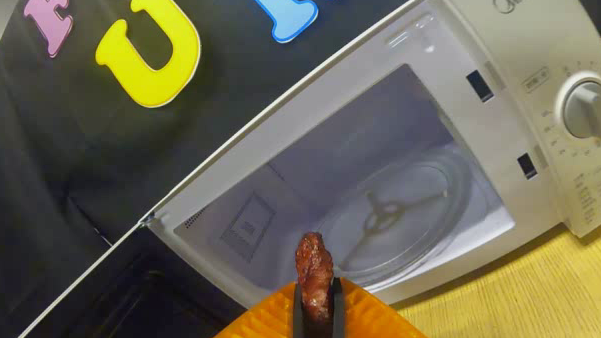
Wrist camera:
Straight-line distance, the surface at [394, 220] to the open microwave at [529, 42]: 0.271 metres.
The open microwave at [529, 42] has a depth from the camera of 0.128 metres.
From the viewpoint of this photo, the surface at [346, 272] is 0.339 metres away.
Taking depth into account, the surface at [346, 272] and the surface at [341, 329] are 0.254 metres apart.
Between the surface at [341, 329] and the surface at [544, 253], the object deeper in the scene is the surface at [544, 253].
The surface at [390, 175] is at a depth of 0.444 metres.
